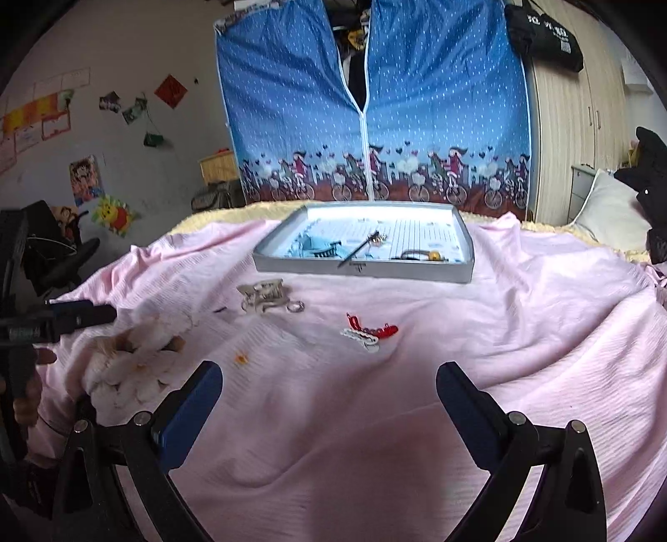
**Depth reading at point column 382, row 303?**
12.0 inches.

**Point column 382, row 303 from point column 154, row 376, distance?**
10.5 inches.

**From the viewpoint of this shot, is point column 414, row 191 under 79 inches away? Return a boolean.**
True

